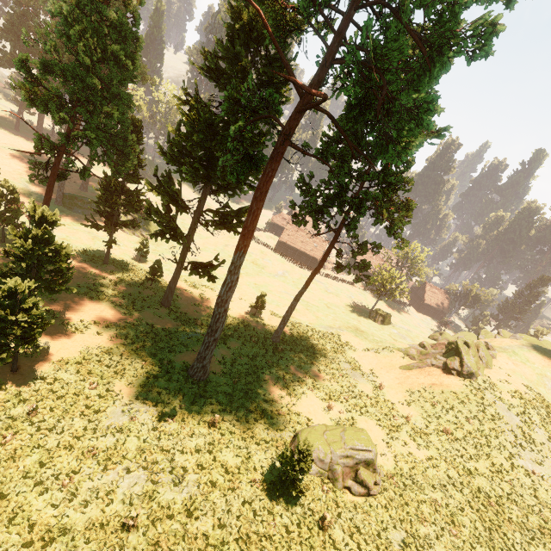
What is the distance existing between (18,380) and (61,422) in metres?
4.26

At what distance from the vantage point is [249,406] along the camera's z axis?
20.0m

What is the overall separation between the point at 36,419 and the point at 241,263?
13.4 metres

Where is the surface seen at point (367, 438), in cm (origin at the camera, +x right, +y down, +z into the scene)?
(579, 1031, 1741)

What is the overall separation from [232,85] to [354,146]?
8776 mm

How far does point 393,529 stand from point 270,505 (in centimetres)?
723

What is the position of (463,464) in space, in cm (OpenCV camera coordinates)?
(1359, 1365, 1991)

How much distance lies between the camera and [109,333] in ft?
72.8

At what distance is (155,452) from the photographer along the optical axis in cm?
1393

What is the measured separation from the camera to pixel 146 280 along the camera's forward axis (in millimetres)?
33594

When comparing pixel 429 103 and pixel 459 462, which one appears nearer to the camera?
pixel 429 103

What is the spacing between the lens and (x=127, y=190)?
103ft

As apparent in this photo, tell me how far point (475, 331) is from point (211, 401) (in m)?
77.2

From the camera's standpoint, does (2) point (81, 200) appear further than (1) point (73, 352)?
Yes

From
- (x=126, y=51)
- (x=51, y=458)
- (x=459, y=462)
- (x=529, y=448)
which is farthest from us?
(x=529, y=448)

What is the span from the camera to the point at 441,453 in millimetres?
20625

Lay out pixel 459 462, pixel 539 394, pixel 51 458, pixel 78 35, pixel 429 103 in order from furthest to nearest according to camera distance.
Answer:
pixel 539 394
pixel 459 462
pixel 78 35
pixel 51 458
pixel 429 103

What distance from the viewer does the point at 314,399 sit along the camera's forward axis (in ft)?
76.7

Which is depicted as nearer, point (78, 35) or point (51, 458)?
point (51, 458)

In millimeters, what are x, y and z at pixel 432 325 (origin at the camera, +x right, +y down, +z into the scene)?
(42061, 13252, 73750)

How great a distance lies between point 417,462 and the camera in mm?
19469

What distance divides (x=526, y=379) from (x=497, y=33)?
3260cm

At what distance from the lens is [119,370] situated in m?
18.8
